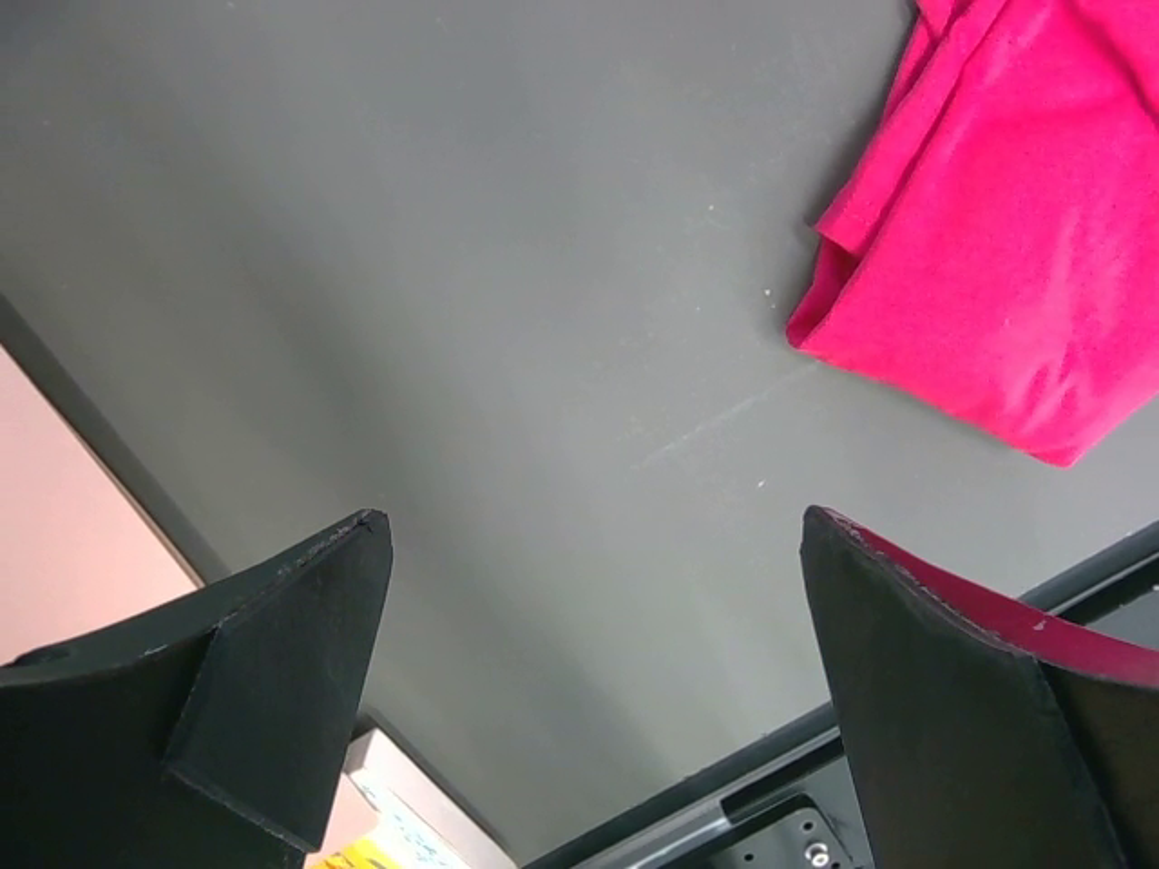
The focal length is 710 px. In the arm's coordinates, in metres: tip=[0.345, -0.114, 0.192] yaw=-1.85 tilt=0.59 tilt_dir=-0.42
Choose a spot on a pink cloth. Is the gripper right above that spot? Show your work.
Pink cloth: pixel (987, 276)
Where the gripper would land: (561, 367)
Gap right in the image ≈ 0.180 m
Gap up in the image ≈ 0.040 m
Image right, in the arm's axes = (cos(yaw), sin(yaw)) = (cos(-1.85), sin(-1.85)) = (-0.276, -0.961)
Image up, in the arm's axes = (-sin(yaw), cos(yaw)) = (0.961, -0.276)
Move = gap right × image right + gap up × image up = 0.180 × (-0.276, -0.961) + 0.040 × (0.961, -0.276) = (-0.011, -0.184) m
New position = tip + move = (0.345, -0.114) + (-0.011, -0.184) = (0.334, -0.298) m
Length of the move = √((-0.011)² + (-0.184)²) = 0.184 m
Lined up (within 0.02 m)? 0.184 ≥ 0.02, so no
